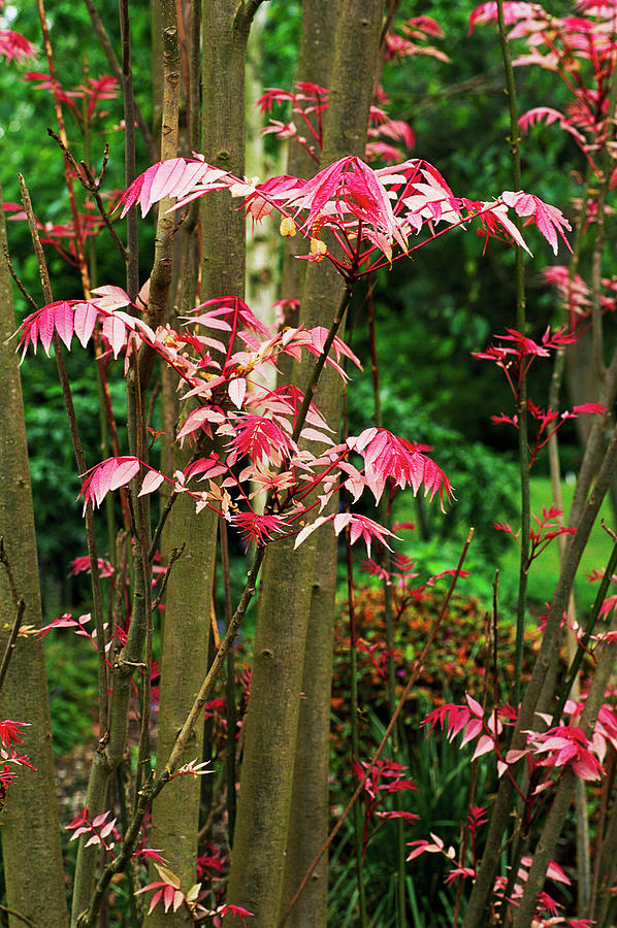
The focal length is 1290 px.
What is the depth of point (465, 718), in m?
1.63
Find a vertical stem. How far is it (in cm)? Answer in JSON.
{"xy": [228, 689], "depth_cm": 161.2}
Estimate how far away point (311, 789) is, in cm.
171.6
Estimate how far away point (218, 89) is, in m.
1.43
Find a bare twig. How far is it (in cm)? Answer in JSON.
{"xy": [92, 190], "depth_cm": 118.2}
